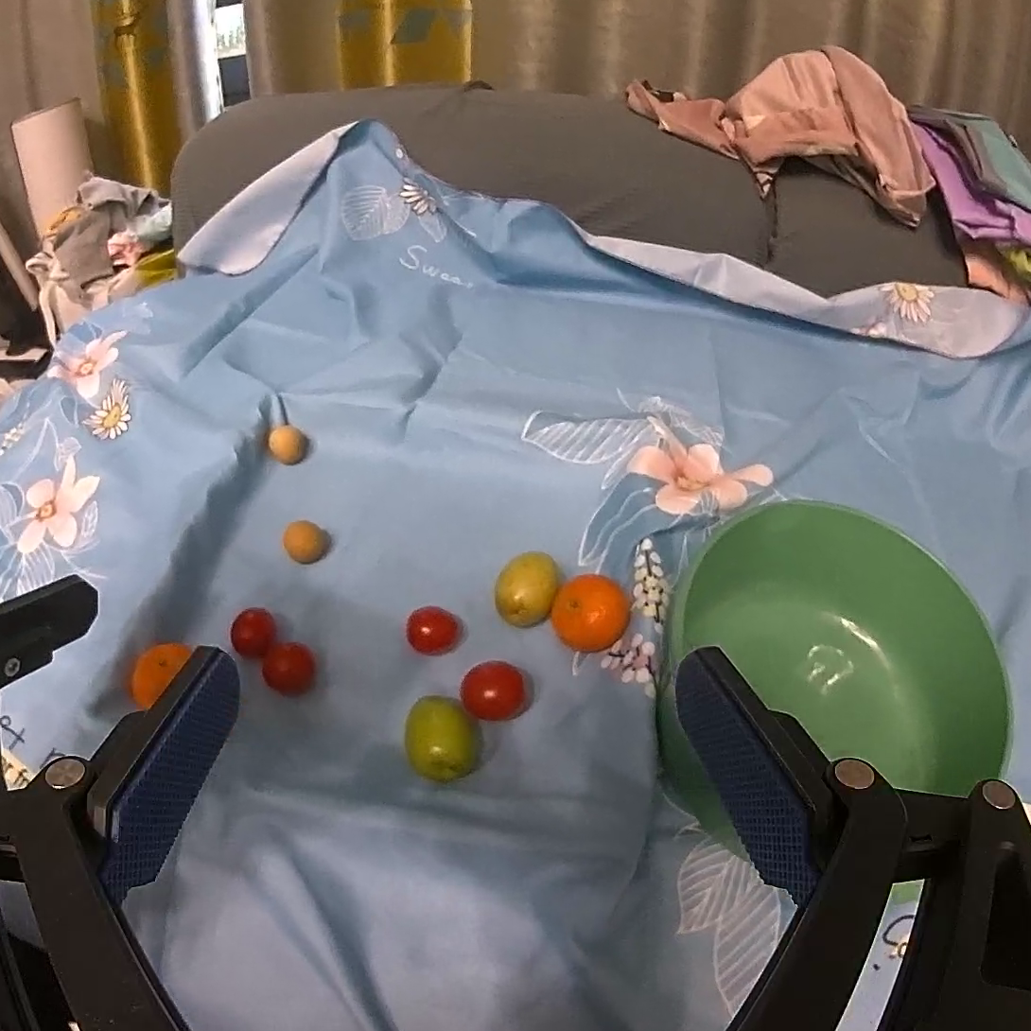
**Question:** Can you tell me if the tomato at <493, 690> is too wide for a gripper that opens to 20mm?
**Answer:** Yes.

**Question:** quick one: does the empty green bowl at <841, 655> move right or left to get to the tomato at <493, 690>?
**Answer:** Left.

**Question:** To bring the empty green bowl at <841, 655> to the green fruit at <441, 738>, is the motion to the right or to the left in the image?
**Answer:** Left.

